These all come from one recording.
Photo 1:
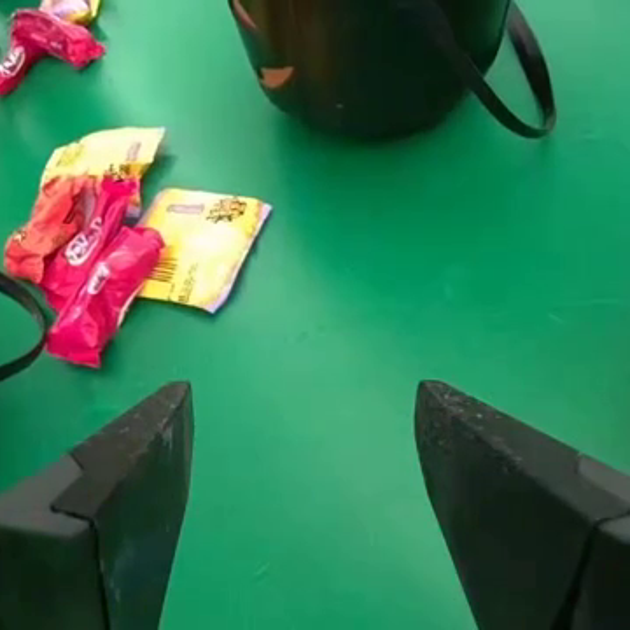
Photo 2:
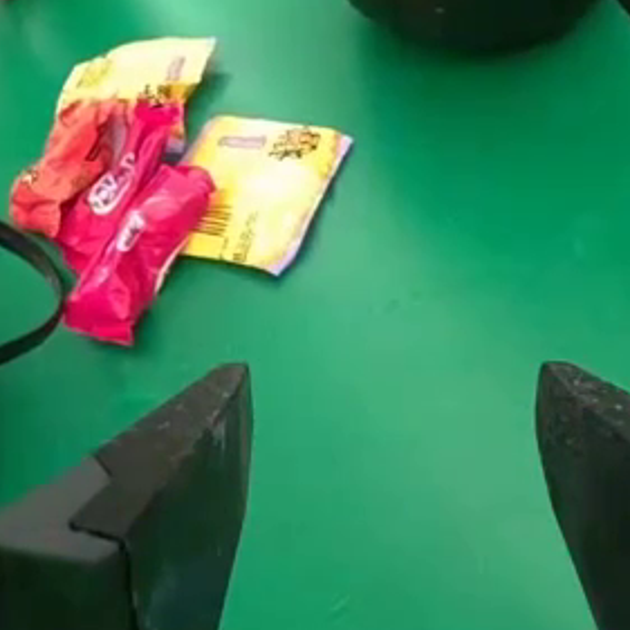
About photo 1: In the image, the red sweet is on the left.
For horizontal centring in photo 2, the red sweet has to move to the right.
